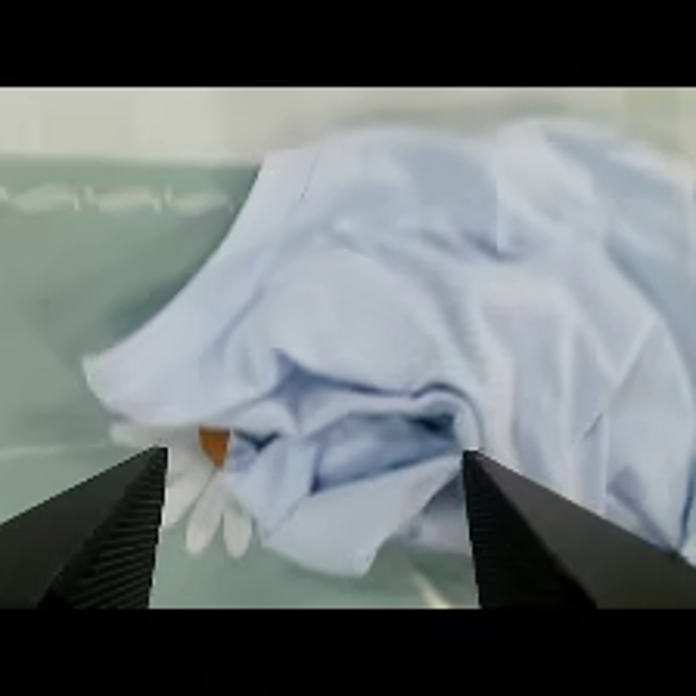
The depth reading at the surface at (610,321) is 0.42 m.
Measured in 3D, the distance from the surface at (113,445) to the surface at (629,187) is 0.31 m.
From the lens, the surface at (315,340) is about 0.36 m away.
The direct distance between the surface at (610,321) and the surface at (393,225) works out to 0.14 m.
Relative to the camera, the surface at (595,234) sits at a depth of 0.41 m.
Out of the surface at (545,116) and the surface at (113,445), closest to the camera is the surface at (113,445).
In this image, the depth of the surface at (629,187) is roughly 0.42 m.
